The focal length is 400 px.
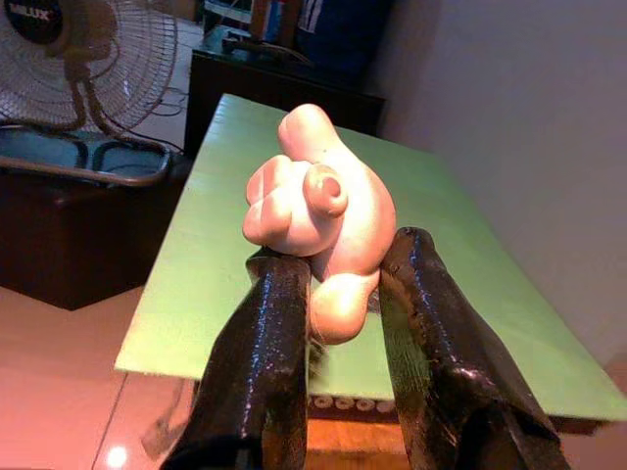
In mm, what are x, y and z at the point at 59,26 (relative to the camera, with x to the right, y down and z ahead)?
(-425, -341, 665)

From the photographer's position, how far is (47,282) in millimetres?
866

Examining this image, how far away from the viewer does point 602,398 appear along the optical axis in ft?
1.141

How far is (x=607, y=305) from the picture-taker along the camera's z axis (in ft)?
1.329

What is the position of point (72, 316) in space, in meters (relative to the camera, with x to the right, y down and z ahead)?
(-0.544, 0.197, 0.894)

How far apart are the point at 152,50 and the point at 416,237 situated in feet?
2.719

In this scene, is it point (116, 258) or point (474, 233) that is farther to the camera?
point (116, 258)

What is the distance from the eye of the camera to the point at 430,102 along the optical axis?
0.861m

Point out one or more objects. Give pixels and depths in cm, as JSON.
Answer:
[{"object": "pale figurine", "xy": [319, 215], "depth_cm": 8.8}]

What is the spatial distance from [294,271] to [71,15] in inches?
31.71

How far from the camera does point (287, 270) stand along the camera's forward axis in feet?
0.273

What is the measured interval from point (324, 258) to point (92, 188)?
84.1 centimetres

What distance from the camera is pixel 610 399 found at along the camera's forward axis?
13.70 inches

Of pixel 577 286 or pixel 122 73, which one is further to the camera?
pixel 122 73

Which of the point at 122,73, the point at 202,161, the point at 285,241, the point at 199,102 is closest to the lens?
the point at 285,241

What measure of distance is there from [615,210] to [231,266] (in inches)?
15.88

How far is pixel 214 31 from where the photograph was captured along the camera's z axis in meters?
1.202

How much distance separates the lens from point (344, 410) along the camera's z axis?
284mm
